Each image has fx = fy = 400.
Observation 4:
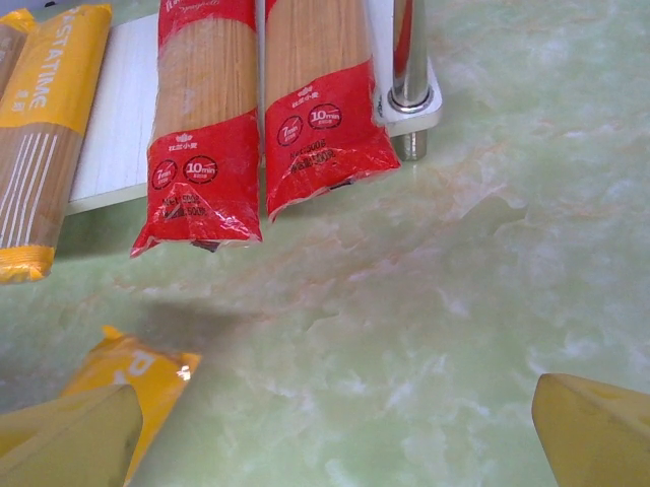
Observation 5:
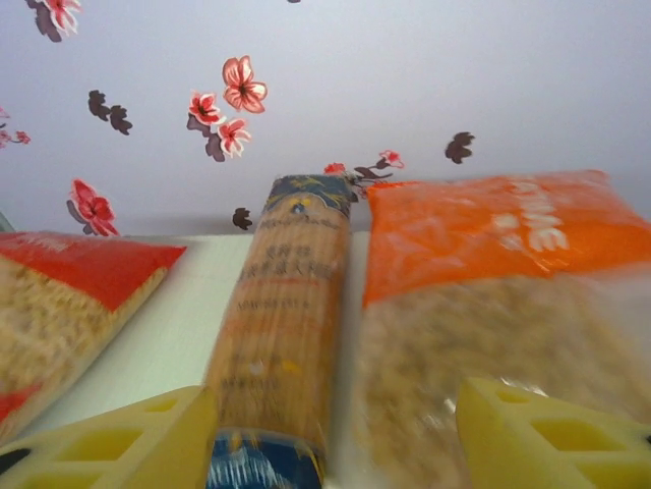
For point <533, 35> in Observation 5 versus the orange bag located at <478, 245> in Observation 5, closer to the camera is the orange bag located at <478, 245> in Observation 5.
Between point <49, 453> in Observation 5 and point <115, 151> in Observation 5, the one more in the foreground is point <49, 453> in Observation 5.
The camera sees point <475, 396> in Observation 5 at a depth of 8.0 cm.
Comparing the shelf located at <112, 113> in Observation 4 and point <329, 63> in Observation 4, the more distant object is the shelf located at <112, 113> in Observation 4.
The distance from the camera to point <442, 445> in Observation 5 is 17.0 cm.
